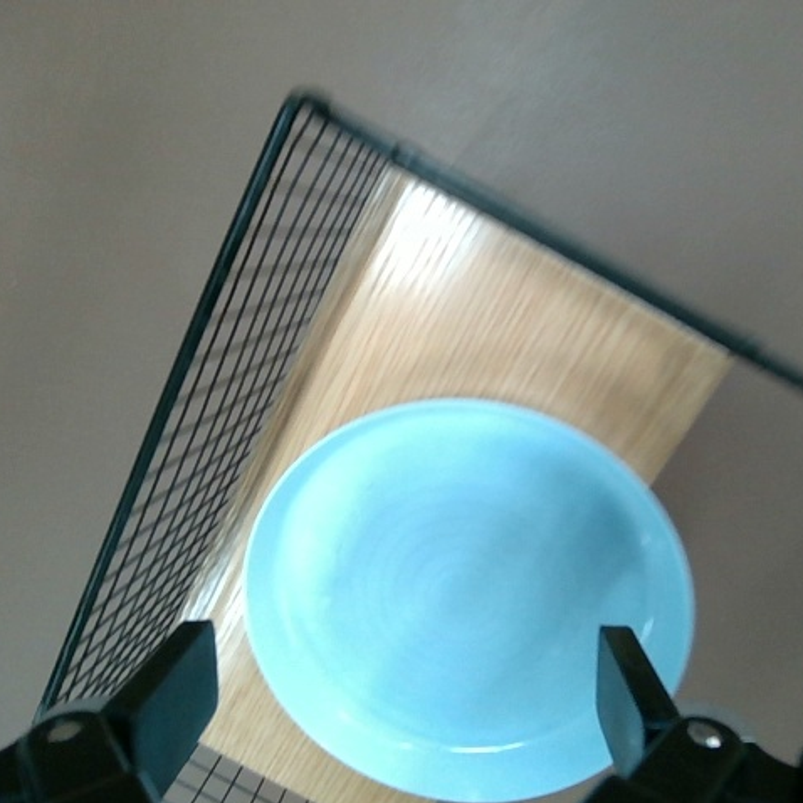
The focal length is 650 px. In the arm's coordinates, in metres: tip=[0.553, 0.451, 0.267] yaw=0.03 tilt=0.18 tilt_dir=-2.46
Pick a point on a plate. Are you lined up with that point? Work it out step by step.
Plate: pixel (471, 597)
Going straight down, the gripper lands at: (465, 489)
Gap right in the image ≈ 0.001 m
Gap up in the image ≈ -0.051 m
Image right, in the arm's axes = (cos(yaw), sin(yaw)) = (cos(0.03), sin(0.03)) = (1.000, 0.030)
Image up, in the arm's axes = (-sin(yaw), cos(yaw)) = (-0.030, 1.000)
Move = gap right × image right + gap up × image up = 0.001 × (1.000, 0.030) + (-0.051) × (-0.030, 1.000) = (0.003, -0.051) m
Goal = tip + move = (0.553, 0.451) + (0.003, -0.051) = (0.556, 0.400) m
Length of the move = √(0.003² + (-0.051)²) = 0.051 m
Lined up (within 0.02 m)? 0.051 ≥ 0.02, so no
